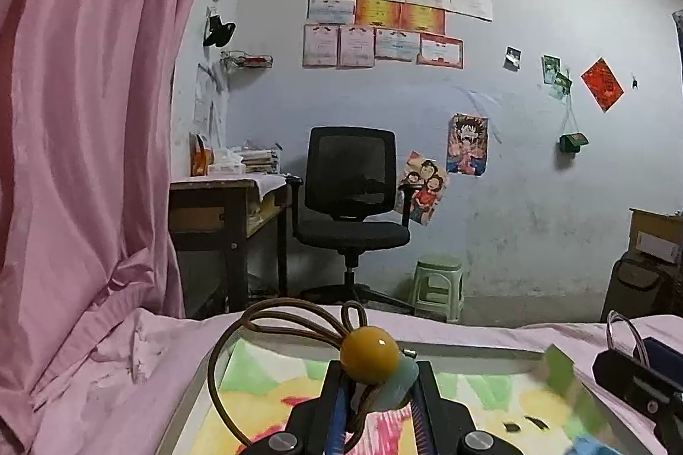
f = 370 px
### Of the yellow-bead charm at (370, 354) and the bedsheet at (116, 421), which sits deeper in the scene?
The bedsheet

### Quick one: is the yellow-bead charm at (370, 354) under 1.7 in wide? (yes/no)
Yes

